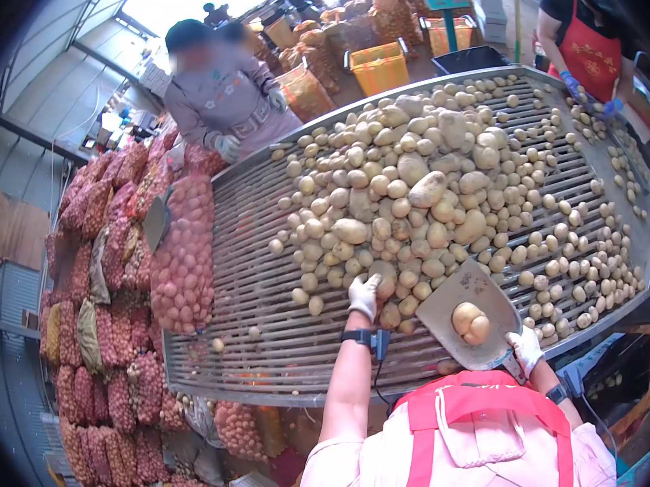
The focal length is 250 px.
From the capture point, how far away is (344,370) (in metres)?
0.381

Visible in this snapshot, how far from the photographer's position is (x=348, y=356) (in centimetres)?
40.2

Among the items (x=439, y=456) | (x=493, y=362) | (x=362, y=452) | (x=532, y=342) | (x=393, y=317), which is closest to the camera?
(x=439, y=456)

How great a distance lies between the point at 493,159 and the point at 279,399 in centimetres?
82.4

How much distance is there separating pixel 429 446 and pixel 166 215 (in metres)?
0.869

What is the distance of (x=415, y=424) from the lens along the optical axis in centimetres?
21.8

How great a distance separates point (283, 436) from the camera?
1174mm

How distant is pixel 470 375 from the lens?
36.8 cm

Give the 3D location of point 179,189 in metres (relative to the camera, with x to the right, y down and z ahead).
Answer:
(-0.538, -0.204, 0.795)

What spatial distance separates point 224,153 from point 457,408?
95.7cm

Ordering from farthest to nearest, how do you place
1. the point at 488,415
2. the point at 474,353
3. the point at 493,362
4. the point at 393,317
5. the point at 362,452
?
the point at 393,317
the point at 474,353
the point at 493,362
the point at 362,452
the point at 488,415

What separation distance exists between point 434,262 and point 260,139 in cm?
89.1

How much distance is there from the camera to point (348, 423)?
29.7 cm

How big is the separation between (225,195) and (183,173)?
105.8 centimetres

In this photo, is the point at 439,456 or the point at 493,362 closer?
the point at 439,456

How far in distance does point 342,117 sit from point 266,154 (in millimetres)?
327

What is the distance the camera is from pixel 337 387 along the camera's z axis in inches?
14.14

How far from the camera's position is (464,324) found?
432mm

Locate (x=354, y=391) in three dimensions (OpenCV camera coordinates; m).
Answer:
(0.047, 0.239, 0.352)

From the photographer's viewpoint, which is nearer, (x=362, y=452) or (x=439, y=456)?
(x=439, y=456)

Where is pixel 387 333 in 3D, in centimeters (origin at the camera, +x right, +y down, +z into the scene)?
(12.2, 17.8, 45.8)

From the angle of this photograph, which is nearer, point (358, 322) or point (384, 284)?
point (358, 322)

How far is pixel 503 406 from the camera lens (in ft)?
0.617
